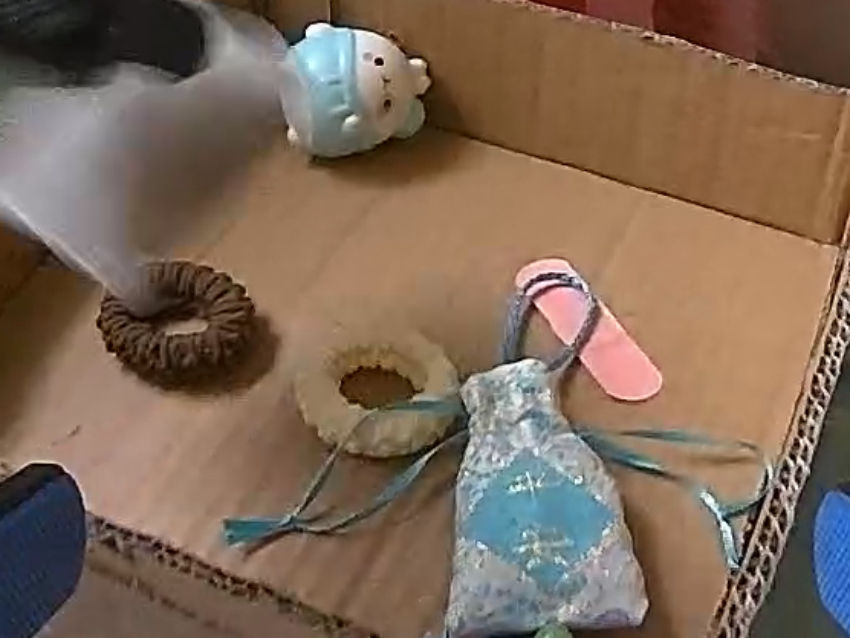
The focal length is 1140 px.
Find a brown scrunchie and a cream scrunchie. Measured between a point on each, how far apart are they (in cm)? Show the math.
Brown scrunchie: pixel (165, 354), depth: about 32.7 cm
Cream scrunchie: pixel (419, 360), depth: about 32.0 cm
Difference across the image: about 7.5 cm
Depth difference = 32.7 - 32.0 = 0.7 cm
Straight-line distance = sqrt(difference across the image^2 + depth difference^2) = sqrt(7.5^2 + 0.7^2) = 7.5 cm
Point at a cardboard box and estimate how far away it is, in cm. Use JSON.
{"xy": [717, 195], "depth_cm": 40.6}
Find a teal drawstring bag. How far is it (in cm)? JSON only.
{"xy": [548, 568], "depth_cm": 26.6}
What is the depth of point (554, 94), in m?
0.41
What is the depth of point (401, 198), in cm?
41.0
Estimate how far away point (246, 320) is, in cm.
33.6
